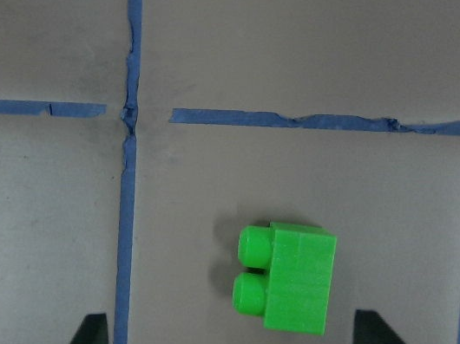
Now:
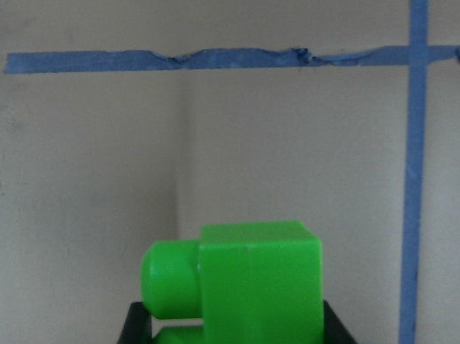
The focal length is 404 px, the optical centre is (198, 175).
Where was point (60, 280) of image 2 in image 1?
[190, 277]
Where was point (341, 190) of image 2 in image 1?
[416, 229]
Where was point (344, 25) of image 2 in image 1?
[426, 103]
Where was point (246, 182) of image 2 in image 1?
[340, 216]
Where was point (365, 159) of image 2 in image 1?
[437, 206]
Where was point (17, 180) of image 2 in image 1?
[169, 199]
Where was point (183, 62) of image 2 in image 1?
[300, 123]
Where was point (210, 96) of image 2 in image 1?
[318, 149]
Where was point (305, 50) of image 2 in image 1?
[395, 120]
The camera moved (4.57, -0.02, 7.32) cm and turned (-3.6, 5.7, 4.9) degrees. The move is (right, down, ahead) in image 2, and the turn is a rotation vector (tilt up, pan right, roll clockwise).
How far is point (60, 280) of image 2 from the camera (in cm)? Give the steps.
Match in image 1: (190, 277)
Lens distortion: small
With the camera's turn undone = (190, 277) rotated by (3.6, -5.7, -4.9) degrees = (158, 253)
Parallax in x = 158 - 60 = 98 px
Pixels from centre = 158 - 198 = -40 px
Depth = (focal length * move right - pixels from centre * move ahead) / parallax = (404 * 4.57 - (-40) * 7.32) / 98 = (1846.28 - (-292.8)) / 98 = 2139.08 / 98 = 21.8 cm
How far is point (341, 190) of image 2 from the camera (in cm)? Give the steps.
Match in image 1: (416, 229)
Lens distortion: small
With the camera's turn undone = (416, 229) rotated by (3.6, -5.7, -4.9) degrees = (368, 185)
Parallax in x = 368 - 341 = 27 px
Pixels from centre = 368 - 198 = 170 px
Depth = (focal length * move right - pixels from centre * move ahead) / parallax = (404 * 4.57 - 170 * 7.32) / 27 = (1846.28 - 1244.4) / 27 = 601.88 / 27 = 22.3 cm
